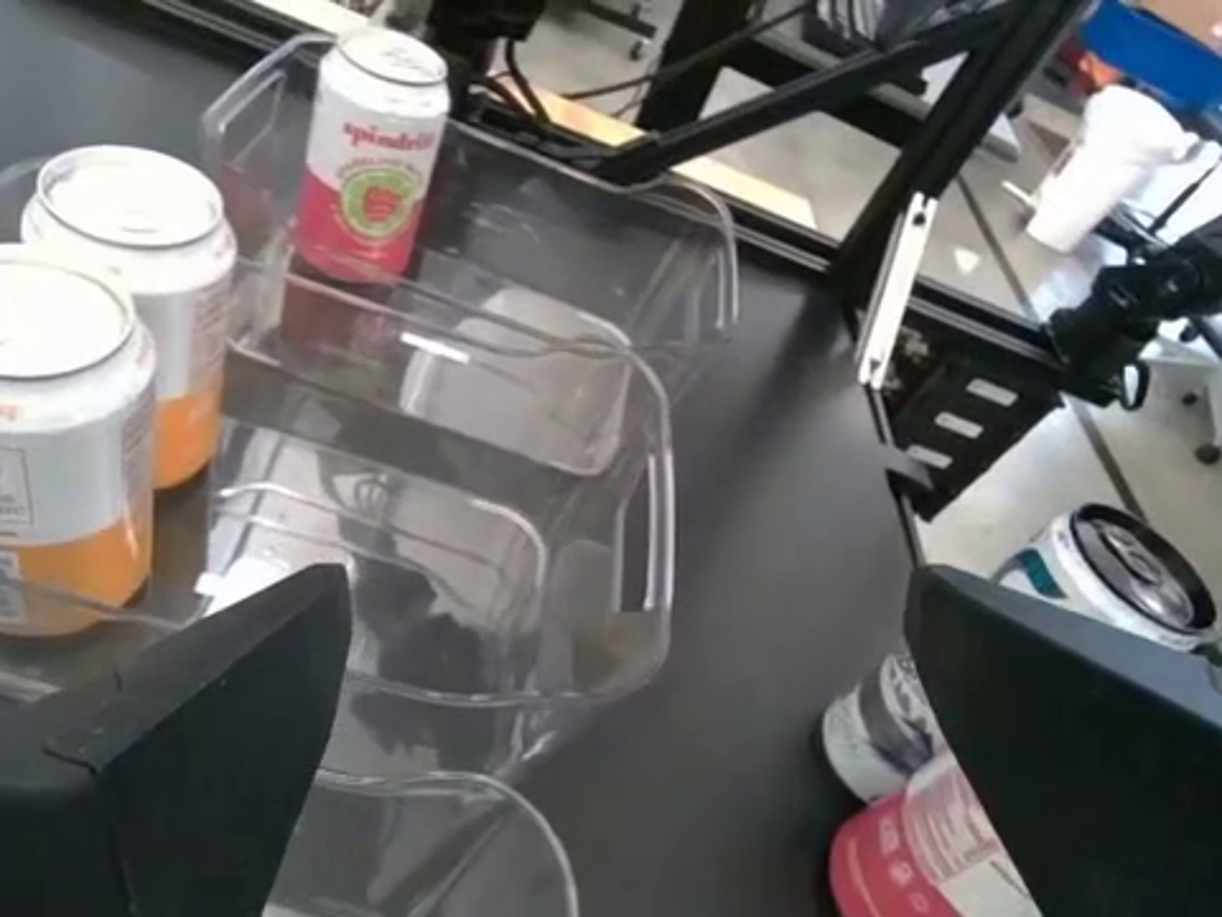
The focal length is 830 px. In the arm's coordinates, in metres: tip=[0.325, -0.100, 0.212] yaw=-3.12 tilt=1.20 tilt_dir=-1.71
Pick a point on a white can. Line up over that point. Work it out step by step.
White can: pixel (16, 342)
Going straight down, the gripper lands: below the image
Offset right in the image ≈ -0.132 m
Offset up in the image ≈ 0.118 m
Image right, in the arm's axes = (cos(yaw), sin(yaw)) = (cos(-3.12), sin(-3.12)) = (-1.000, -0.022)
Image up, in the arm's axes = (-sin(yaw), cos(yaw)) = (0.022, -1.000)
Move = offset right · image right + offset up · image up = -0.132 · (-1.000, -0.022) + 0.118 · (0.022, -1.000) = (0.135, -0.115) m
Goal = tip + move = (0.325, -0.100) + (0.135, -0.115) = (0.460, -0.215) m
Length of the move = √(0.135² + (-0.115)²) = 0.177 m
Already lined up (within 0.02 m)? 0.177 ≥ 0.02, so no
